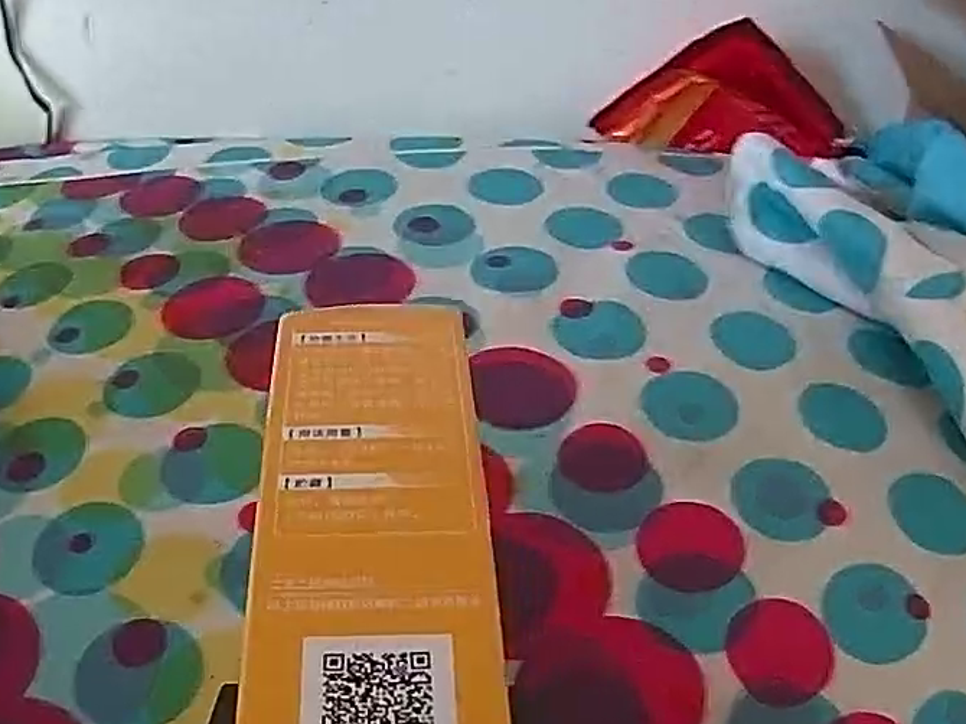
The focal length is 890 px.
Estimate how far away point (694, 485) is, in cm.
18.2
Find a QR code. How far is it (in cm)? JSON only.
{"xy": [379, 697], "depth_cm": 9.3}
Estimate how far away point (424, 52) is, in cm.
28.4
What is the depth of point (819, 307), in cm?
22.5
